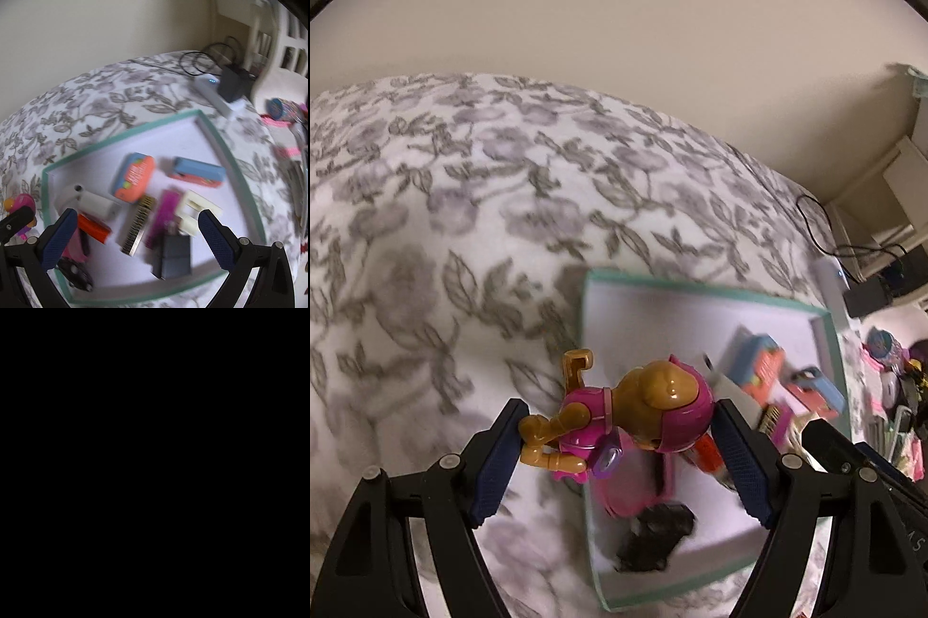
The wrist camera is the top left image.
the toy near [22, 205] vs the black adapter near [231, 83] nearer	The toy
distance camera to the orange case near [134, 178]	19 centimetres
the comb near [139, 224] vs the tray near [130, 132] closest	The comb
approx. length of the orange case near [134, 178]	7 centimetres
3D dist the orange case near [134, 178] to the tray near [130, 132]	7 centimetres
